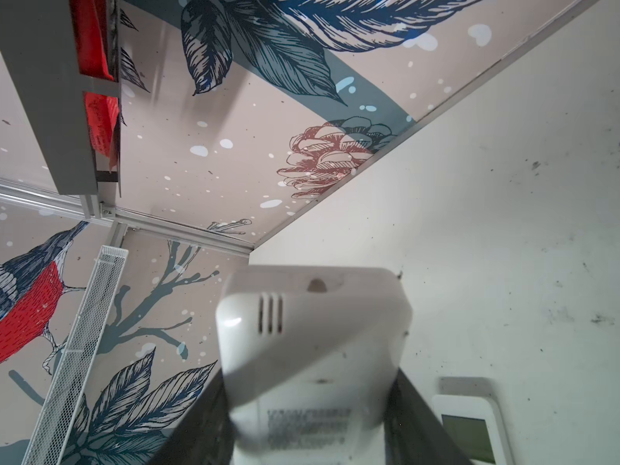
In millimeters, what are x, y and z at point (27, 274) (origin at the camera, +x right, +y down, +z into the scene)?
(-631, 88, 582)

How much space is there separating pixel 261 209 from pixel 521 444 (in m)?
0.583

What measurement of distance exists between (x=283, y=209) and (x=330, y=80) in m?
0.347

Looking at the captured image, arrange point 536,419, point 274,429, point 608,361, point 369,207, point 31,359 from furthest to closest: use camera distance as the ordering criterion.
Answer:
1. point 31,359
2. point 369,207
3. point 536,419
4. point 608,361
5. point 274,429

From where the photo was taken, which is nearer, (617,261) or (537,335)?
(617,261)

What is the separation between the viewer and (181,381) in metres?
0.684

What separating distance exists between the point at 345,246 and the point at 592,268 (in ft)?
0.933

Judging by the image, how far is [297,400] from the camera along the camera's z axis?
7.5cm

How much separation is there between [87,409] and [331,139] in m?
0.746

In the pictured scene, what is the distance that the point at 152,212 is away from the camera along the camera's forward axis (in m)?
0.711

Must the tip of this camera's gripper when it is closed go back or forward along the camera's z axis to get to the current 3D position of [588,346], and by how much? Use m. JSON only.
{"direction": "forward", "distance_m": 0.089}

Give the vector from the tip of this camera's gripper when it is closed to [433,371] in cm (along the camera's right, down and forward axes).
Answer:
(12.7, 8.5, 17.4)

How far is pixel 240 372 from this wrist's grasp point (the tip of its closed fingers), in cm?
3.2

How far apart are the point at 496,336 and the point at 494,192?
12.8 centimetres

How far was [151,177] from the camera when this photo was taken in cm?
57.2

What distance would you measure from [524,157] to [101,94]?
36.2cm

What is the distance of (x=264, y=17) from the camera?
0.293m

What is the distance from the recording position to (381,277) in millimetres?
74

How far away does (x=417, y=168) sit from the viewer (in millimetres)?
347

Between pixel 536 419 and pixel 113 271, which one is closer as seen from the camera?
pixel 536 419

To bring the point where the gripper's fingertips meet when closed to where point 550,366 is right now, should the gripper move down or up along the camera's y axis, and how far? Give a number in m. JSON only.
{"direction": "down", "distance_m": 0.045}

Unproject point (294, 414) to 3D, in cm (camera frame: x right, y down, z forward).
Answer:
(-0.5, 4.9, 7.6)

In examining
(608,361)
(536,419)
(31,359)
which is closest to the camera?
(608,361)

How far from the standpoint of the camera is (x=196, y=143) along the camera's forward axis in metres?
0.476

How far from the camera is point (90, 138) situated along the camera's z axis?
0.232 meters

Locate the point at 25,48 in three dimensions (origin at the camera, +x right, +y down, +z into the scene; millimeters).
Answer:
(-169, -103, 153)

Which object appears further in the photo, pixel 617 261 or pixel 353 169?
pixel 353 169
